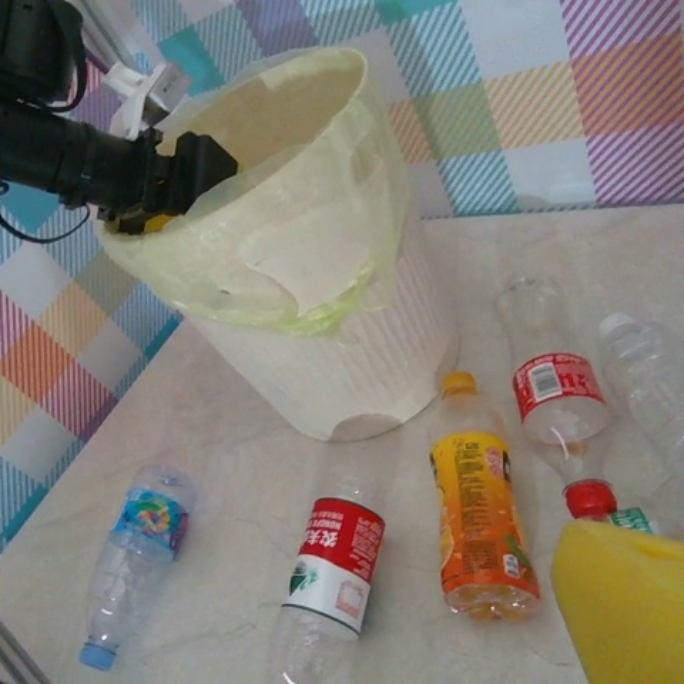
How big is the white label at (328, 590) along its longest side? Answer: 2.3 in
Would you mind estimating how wide the white label at (328, 590) is? Answer: 1.4 in
I'm curious how wide the red label at (344, 535) is. Answer: 2.3 in
Say the depth of the white label at (328, 590). Answer: 16.4 in
Of the red cap at (590, 498) and the red label at (344, 535), which lies nearer to the camera? Answer: the red cap
How long would a straight line from the red cap at (590, 498) to the red label at (344, 535) be? Answer: 7.0 in
